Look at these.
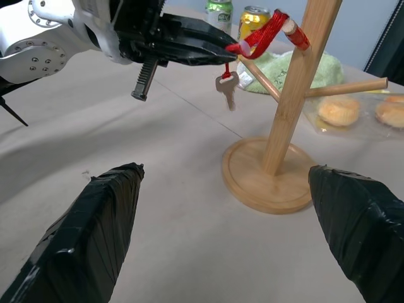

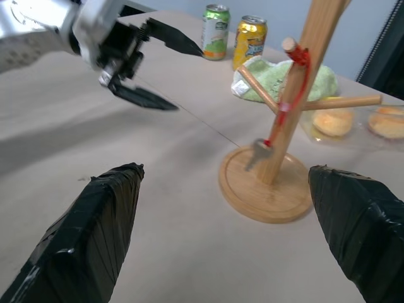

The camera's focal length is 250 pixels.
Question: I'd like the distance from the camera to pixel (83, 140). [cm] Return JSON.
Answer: {"value_cm": 36.3}

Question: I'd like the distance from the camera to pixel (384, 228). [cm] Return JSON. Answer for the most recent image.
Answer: {"value_cm": 6.0}

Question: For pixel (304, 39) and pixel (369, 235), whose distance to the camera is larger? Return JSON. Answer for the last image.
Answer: {"value": "pixel (304, 39)"}

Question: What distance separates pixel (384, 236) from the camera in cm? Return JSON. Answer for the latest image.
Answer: {"value_cm": 6.0}

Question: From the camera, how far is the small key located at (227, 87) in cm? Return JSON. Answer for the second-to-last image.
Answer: {"value_cm": 21.7}

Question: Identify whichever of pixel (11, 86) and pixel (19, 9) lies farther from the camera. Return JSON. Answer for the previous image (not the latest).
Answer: {"value": "pixel (11, 86)"}

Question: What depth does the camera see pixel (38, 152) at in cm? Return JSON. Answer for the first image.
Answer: {"value_cm": 33.6}

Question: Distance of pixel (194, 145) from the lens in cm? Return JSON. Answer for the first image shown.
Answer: {"value_cm": 35.8}

